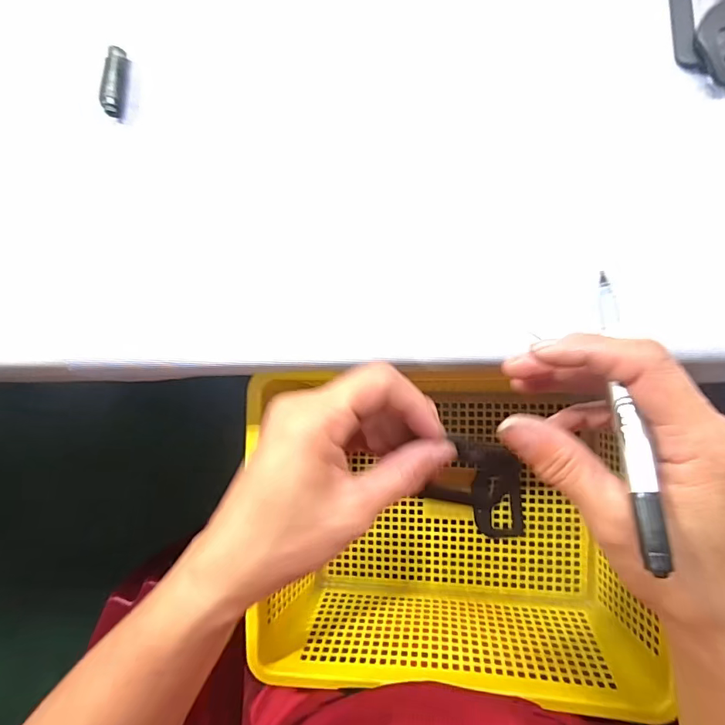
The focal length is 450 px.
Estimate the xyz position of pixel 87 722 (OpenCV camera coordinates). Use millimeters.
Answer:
(-123, 161, 203)

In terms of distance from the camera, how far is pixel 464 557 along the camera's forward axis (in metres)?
0.408

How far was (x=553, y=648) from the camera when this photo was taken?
13.39 inches

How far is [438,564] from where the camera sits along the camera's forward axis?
0.411 m

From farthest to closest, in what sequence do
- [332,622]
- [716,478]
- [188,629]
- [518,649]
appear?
[332,622], [518,649], [188,629], [716,478]

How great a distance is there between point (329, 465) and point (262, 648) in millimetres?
237

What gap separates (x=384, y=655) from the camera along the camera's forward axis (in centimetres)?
33.9

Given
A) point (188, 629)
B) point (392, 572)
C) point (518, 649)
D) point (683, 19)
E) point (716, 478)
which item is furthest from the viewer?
point (392, 572)

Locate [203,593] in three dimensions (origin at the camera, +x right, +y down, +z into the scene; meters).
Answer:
(-0.064, 0.094, 0.182)

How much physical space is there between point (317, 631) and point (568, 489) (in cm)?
28.6

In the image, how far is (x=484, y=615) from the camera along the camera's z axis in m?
0.376

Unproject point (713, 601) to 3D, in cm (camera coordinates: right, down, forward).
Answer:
(12.4, 8.4, 15.2)

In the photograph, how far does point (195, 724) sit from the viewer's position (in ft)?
1.309

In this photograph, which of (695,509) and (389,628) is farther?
(389,628)

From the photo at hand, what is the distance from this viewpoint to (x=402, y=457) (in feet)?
0.661

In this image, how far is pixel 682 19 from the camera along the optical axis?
241mm

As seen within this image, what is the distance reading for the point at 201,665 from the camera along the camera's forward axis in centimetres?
20.1

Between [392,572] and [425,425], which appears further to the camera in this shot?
[392,572]

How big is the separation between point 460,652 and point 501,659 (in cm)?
3.0

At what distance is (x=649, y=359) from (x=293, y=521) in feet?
0.485

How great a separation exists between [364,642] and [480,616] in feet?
0.335

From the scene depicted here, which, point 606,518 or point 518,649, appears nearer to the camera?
point 606,518

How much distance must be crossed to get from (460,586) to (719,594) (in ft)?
0.934
